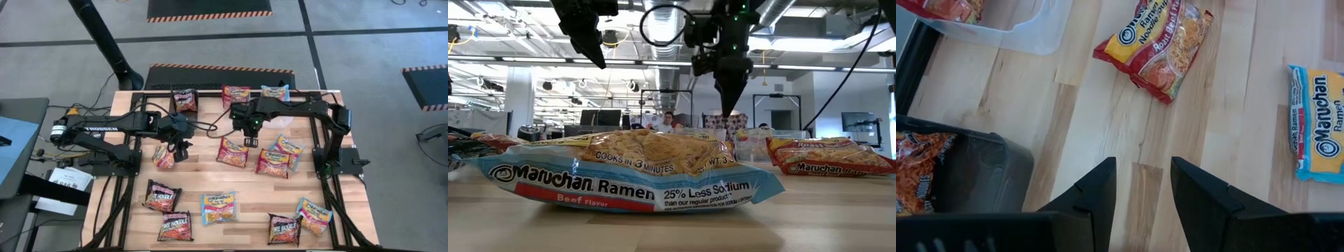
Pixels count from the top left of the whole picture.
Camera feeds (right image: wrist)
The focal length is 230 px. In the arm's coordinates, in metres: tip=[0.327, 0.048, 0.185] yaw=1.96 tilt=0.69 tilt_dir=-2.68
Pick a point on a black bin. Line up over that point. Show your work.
Black bin: pixel (959, 175)
Spot straight below the gripper: (1139, 192)
Offset right in the picture ≈ -0.231 m
Offset up in the picture ≈ 0.021 m
Picture right, in the arm's axes = (cos(yaw), sin(yaw)) = (cos(1.96), sin(1.96)) = (-0.379, 0.925)
Picture up, in the arm's axes = (-sin(yaw), cos(yaw)) = (-0.925, -0.379)
Move = offset right × picture right + offset up × picture up = -0.231 × (-0.379, 0.925) + 0.021 × (-0.925, -0.379) = (0.068, -0.222) m
New position = tip + move = (0.327, 0.048) + (0.068, -0.222) = (0.395, -0.174) m
Length of the move = √(0.068² + (-0.222)²) = 0.232 m
Already lined up (within 0.02 m)? 0.232 ≥ 0.02, so no
